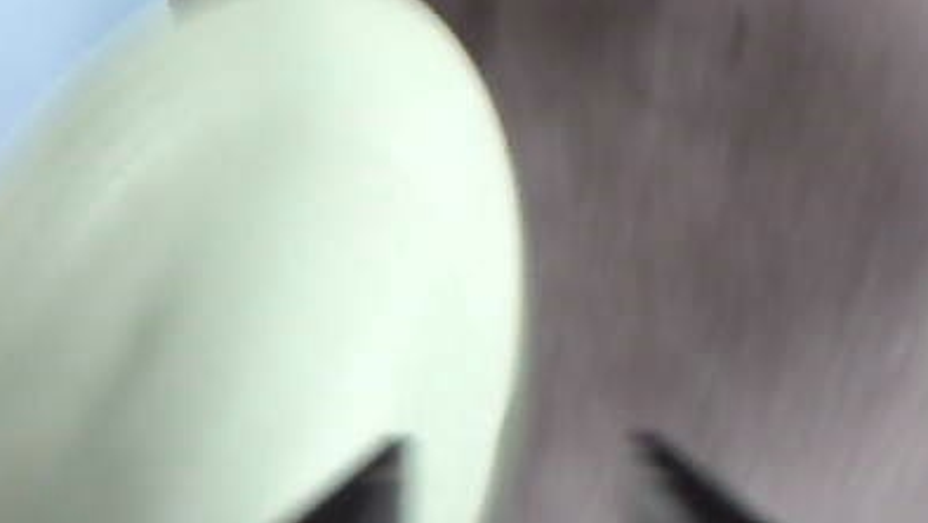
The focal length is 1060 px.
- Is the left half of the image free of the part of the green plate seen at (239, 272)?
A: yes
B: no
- B
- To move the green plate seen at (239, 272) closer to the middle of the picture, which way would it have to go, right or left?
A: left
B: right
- B
